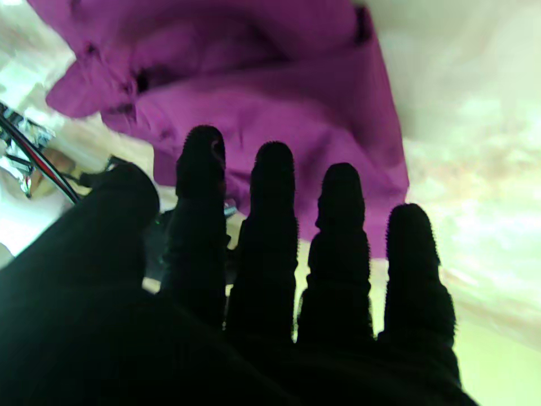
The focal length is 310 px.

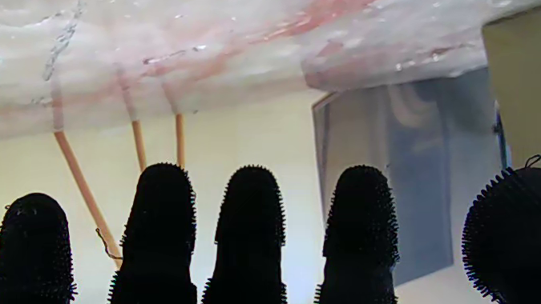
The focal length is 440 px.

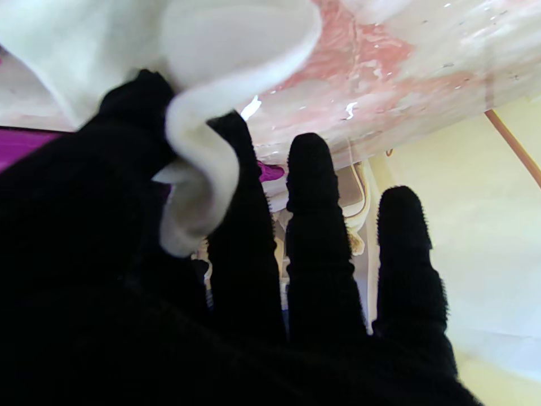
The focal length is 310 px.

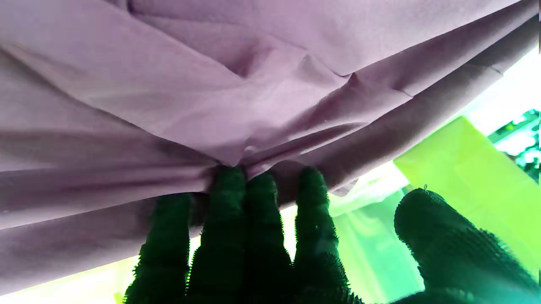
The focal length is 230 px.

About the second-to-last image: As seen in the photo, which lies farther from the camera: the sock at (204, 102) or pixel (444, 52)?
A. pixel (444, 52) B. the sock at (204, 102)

A

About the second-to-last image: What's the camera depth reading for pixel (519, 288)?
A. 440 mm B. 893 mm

A

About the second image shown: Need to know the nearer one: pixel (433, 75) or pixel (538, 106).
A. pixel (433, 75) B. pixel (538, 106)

B

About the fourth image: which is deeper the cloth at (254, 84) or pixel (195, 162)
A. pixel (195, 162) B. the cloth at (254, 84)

A

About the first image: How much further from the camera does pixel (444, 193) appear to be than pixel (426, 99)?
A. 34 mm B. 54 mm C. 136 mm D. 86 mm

B

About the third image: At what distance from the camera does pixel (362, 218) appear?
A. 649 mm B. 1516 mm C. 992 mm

A

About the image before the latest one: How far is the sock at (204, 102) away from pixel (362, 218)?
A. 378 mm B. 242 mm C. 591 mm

C

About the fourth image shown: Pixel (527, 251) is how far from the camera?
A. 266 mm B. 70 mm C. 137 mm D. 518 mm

A

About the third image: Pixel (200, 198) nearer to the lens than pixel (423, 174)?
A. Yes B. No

A

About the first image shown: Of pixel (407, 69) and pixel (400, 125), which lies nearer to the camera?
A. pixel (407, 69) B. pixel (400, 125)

A

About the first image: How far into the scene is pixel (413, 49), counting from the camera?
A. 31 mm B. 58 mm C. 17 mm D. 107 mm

D

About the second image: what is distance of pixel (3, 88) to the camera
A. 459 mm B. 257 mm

B

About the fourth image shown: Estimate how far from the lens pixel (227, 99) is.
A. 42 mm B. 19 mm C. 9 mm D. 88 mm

D

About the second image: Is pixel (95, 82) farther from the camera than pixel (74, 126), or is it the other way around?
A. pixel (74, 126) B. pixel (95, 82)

A

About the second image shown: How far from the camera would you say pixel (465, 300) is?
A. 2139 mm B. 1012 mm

B

